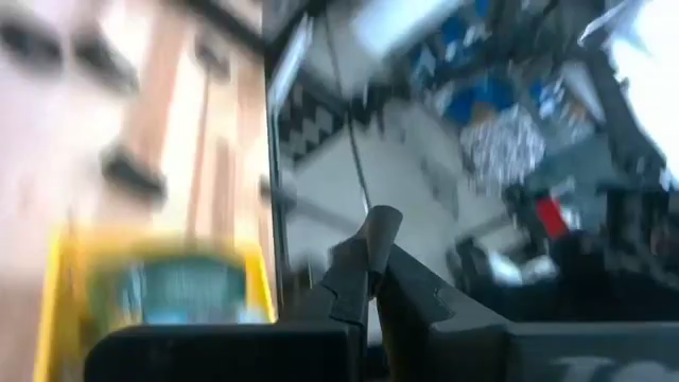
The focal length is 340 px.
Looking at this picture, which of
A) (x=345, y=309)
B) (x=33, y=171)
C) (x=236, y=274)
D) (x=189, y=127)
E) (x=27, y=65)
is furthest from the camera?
(x=189, y=127)

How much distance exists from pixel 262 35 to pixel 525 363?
677mm

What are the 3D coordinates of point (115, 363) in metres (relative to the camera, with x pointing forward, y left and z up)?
(0.036, 0.024, -0.018)

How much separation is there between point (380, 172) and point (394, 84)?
216.6 centimetres

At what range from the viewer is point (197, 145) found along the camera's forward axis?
0.403 meters

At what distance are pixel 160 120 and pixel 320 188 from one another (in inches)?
67.81

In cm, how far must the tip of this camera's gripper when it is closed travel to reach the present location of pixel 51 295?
19.4

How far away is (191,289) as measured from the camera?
0.603 ft

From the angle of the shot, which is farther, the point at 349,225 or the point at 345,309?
the point at 349,225

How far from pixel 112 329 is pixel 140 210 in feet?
0.556

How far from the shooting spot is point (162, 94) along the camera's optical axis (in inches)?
15.92

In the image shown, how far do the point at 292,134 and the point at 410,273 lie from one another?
0.694 meters

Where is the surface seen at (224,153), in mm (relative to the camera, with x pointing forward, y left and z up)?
(430, 147, 51)

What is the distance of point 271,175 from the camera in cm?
47.3

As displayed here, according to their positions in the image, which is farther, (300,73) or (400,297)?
(300,73)

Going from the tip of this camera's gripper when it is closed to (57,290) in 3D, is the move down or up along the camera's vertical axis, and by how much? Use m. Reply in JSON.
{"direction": "down", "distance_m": 0.037}

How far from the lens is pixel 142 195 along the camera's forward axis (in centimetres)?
31.9

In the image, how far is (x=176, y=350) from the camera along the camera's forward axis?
35 mm

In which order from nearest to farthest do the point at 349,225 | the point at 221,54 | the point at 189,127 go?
the point at 189,127, the point at 221,54, the point at 349,225

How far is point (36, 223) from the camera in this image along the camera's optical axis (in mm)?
248

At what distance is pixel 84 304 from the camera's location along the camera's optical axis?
7.50 inches

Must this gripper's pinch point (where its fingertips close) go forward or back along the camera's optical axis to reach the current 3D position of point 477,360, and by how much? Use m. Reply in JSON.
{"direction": "back", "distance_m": 0.068}

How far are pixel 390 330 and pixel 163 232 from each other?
0.294 meters

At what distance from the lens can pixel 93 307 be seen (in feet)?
0.590

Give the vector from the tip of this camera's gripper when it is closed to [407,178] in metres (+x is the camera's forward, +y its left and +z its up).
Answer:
(3.120, -0.610, 0.164)

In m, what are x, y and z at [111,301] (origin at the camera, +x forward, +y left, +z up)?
(0.163, 0.110, -0.052)

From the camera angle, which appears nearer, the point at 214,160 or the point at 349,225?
the point at 214,160
